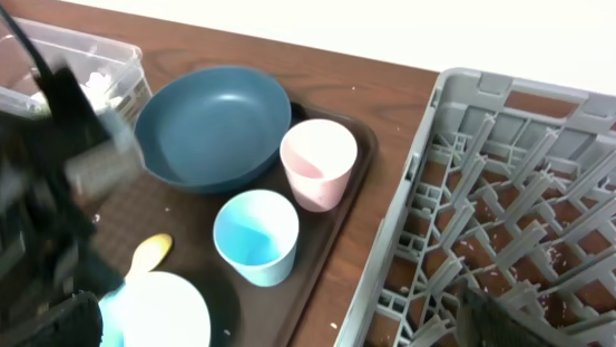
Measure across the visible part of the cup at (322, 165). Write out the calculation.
True size ~ 7.2 cm
Edges: (279, 150), (348, 175)
Size in the image = sqrt((348 - 279)**2 + (175 - 150)**2) = 73 px
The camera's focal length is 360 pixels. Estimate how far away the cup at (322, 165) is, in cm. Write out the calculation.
Depth = focal length * true size / size in the image = 360 * 7.2 / 73 = 35.5 cm
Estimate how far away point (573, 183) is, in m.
0.37
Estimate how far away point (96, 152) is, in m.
0.20
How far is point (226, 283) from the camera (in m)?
0.38
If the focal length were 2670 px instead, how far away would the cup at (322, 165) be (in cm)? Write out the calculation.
Depth = focal length * true size / size in the image = 2670 * 7.2 / 73 = 263.3 cm
